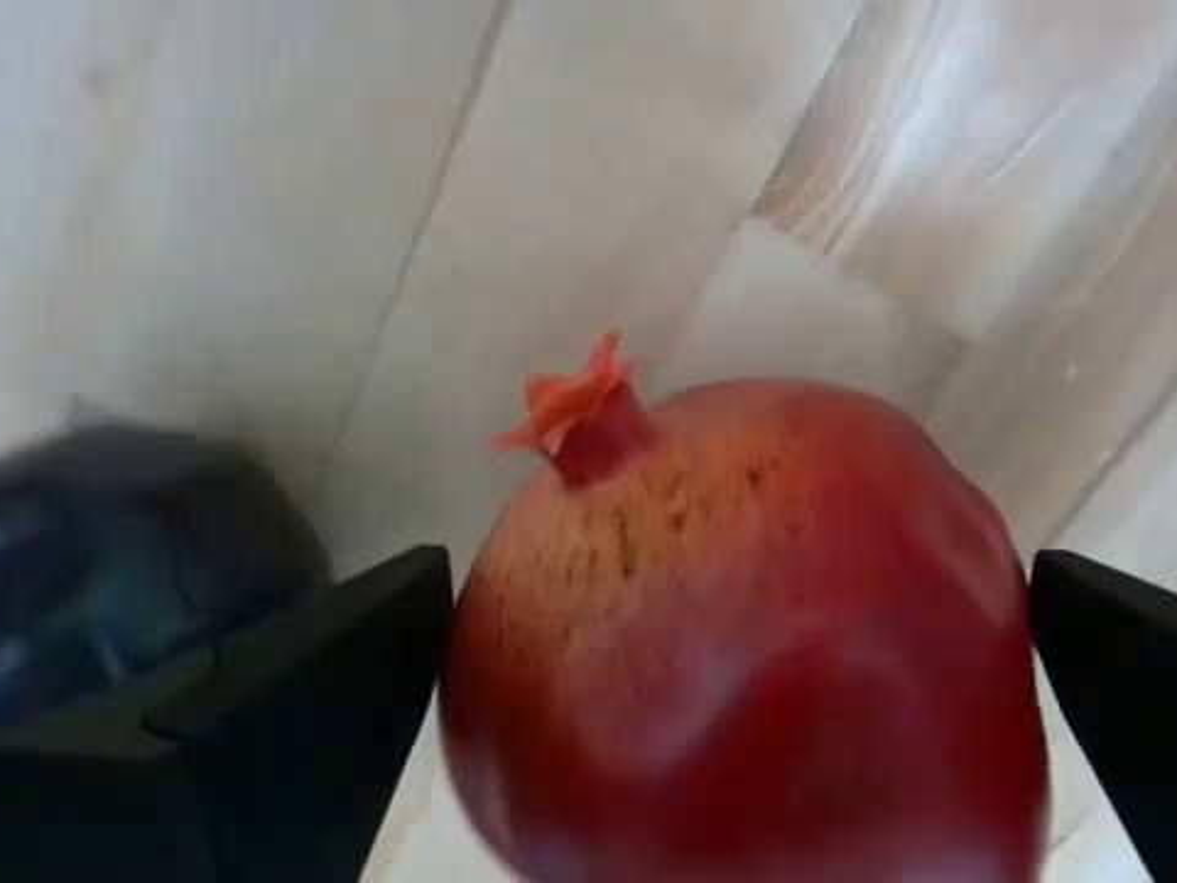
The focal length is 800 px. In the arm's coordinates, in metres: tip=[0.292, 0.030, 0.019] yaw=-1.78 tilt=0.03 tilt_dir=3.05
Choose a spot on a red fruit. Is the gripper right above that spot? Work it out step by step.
Red fruit: at (739, 651)
Spot straight below the gripper: (748, 584)
Gap right in the image ≈ -0.003 m
Gap up in the image ≈ 0.012 m (measured parallel to the ground, though from here the point appears below the landing spot)
Image right, in the arm's axes = (cos(yaw), sin(yaw)) = (cos(-1.78), sin(-1.78)) = (-0.208, -0.978)
Image up, in the arm's axes = (-sin(yaw), cos(yaw)) = (0.978, -0.208)
Move = gap right · image right + gap up · image up = -0.003 · (-0.208, -0.978) + 0.012 · (0.978, -0.208) = (0.012, 0.000) m
Goal = tip + move = (0.292, 0.030) + (0.012, 0.000) = (0.304, 0.030) m
Distance to move = √(0.012² + 0.000²) = 0.012 m
Lined up (within 0.02 m)? 0.012 < 0.02, so yes
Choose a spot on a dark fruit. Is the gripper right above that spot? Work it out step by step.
Dark fruit: at (82, 577)
Spot straight below the gripper: (748, 584)
Gap right in the image ≈ -0.085 m
Gap up in the image ≈ 0.005 m
Image right, in the arm's axes = (cos(yaw), sin(yaw)) = (cos(-1.78), sin(-1.78)) = (-0.208, -0.978)
Image up, in the arm's axes = (-sin(yaw), cos(yaw)) = (0.978, -0.208)
Move = gap right · image right + gap up · image up = -0.085 · (-0.208, -0.978) + 0.005 · (0.978, -0.208) = (0.023, 0.082) m
Goal = tip + move = (0.292, 0.030) + (0.023, 0.082) = (0.315, 0.112) m
Distance to move = √(0.023² + 0.082²) = 0.085 m
Lined up (within 0.02 m)? 0.085 ≥ 0.02, so no
